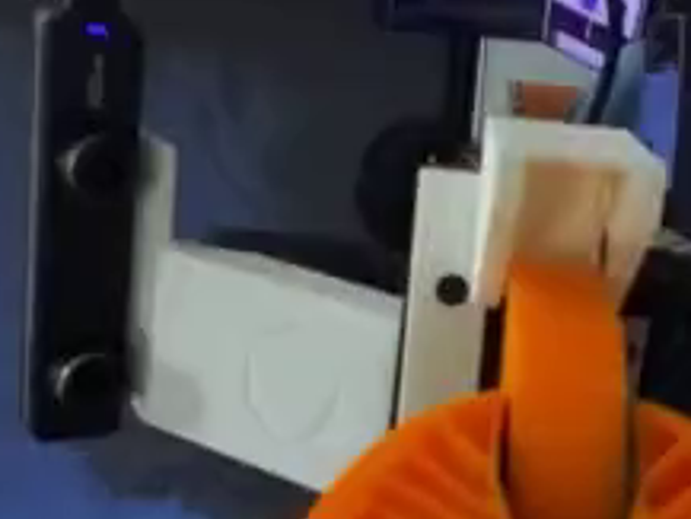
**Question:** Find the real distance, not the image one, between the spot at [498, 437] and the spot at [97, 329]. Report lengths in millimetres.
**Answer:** 185

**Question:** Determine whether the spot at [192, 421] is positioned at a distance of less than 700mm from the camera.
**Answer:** Yes

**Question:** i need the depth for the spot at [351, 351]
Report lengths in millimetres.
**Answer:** 305

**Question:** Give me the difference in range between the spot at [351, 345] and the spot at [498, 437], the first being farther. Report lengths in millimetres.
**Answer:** 131

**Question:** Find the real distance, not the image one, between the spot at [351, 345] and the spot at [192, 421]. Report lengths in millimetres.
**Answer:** 56

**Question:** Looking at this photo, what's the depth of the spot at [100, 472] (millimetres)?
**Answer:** 2107

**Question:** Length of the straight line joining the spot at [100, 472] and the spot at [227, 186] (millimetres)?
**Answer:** 564

